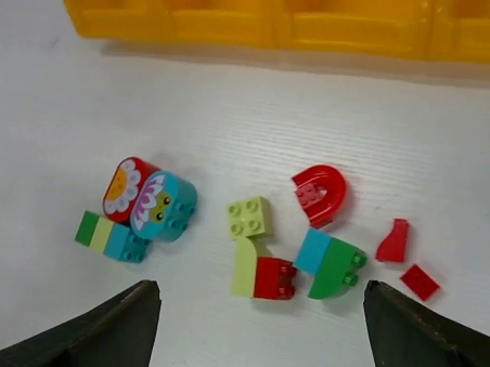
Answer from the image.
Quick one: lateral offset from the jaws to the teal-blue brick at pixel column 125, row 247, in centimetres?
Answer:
Probably 12 cm to the left.
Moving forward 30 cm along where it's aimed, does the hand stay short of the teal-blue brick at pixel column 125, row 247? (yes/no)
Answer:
No.
